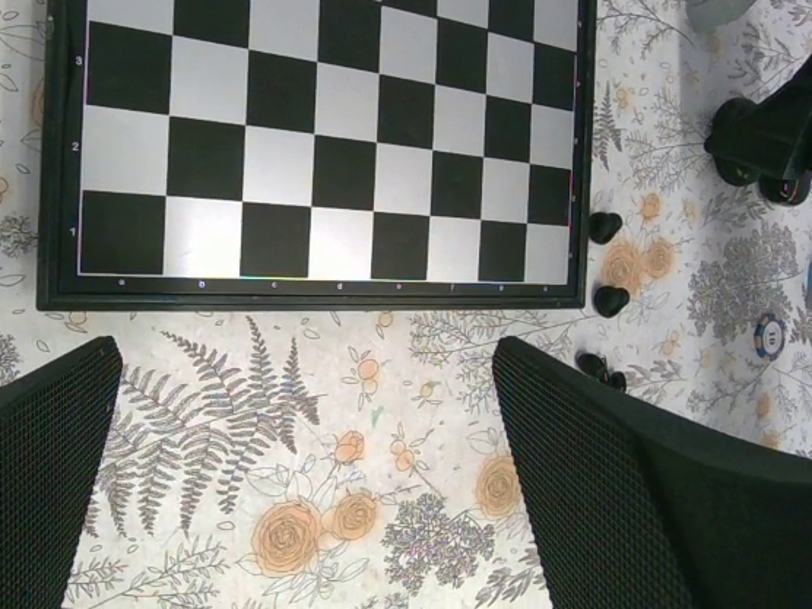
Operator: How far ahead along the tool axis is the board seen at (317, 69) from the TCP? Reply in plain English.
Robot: The forward offset of the board seen at (317, 69) from the gripper's fingertips along the approach axis is 189 millimeters.
